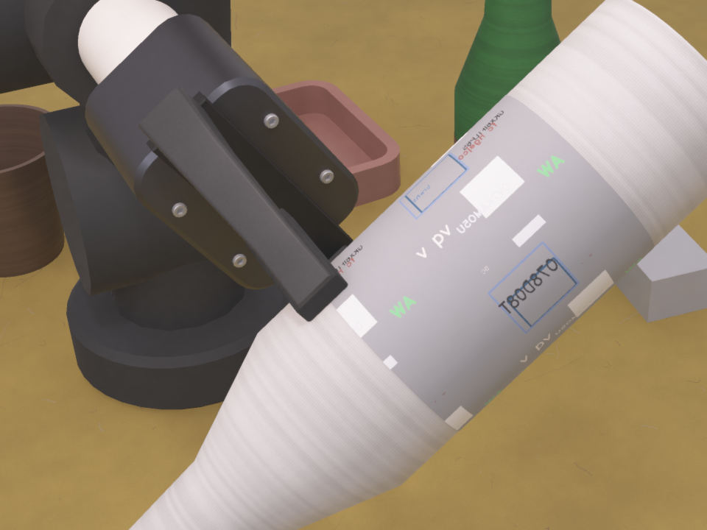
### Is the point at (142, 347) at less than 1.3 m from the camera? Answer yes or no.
yes

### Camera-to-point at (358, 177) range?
about 0.796 m

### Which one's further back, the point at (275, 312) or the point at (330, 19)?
the point at (330, 19)

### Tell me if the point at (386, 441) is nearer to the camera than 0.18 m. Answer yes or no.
no

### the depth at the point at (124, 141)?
about 0.424 m

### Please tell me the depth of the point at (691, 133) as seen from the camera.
about 0.336 m

